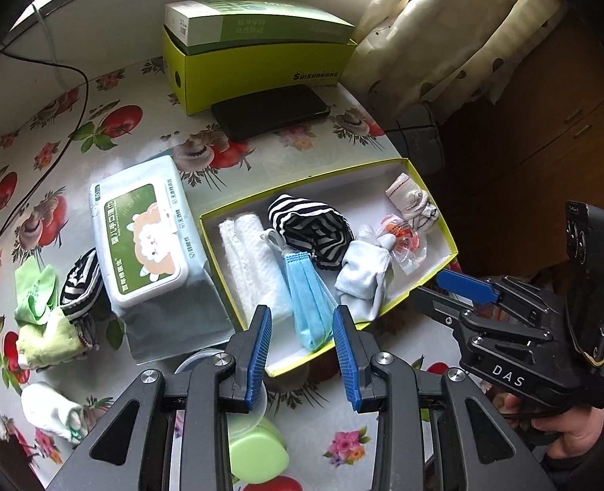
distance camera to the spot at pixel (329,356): 0.230 metres
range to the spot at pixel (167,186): 0.174 metres
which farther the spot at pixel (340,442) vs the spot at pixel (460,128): the spot at pixel (460,128)
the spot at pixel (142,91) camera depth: 0.261 metres
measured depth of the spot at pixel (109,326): 0.174 metres
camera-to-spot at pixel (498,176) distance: 0.663 metres
